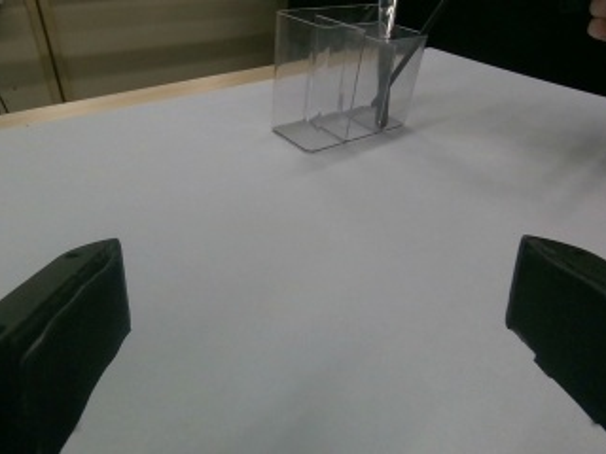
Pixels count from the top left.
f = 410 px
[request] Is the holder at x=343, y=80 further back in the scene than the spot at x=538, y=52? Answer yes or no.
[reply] no
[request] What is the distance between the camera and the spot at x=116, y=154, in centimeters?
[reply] Maybe 31.9 centimeters.
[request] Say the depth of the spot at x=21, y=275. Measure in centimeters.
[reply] Looks like 20.8 centimeters.
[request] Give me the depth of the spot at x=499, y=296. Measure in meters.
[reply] Depth: 0.234 meters.
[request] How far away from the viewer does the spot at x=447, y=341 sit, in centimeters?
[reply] I'd estimate 20.4 centimeters.
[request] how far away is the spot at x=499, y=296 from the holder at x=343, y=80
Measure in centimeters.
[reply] About 19.5 centimeters, straight-line.
